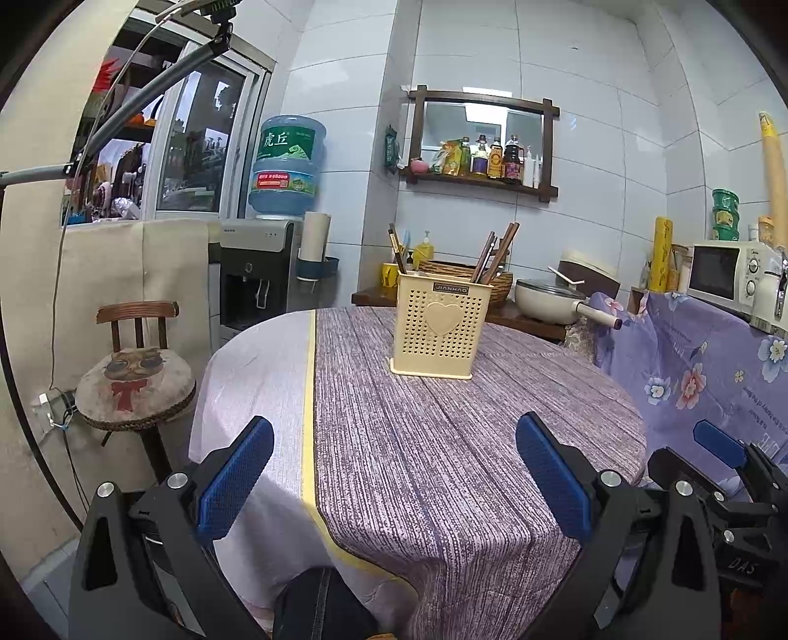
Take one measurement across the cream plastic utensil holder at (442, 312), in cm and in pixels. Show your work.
True size ≈ 13.1 cm
Opposite edges: (396, 322), (480, 331)
Size in the image = √((480 − 396)² + (331 − 322)²) = 84 px
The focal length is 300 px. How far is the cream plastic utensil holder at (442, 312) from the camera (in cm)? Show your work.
Depth = focal length × true size ÷ size in the image = 300 × 13.1 ÷ 84 = 46.8 cm
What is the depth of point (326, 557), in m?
0.210
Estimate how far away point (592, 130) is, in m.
1.049
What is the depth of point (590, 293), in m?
1.054
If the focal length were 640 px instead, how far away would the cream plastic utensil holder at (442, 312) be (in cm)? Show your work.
Depth = focal length × true size ÷ size in the image = 640 × 13.1 ÷ 84 = 99.8 cm
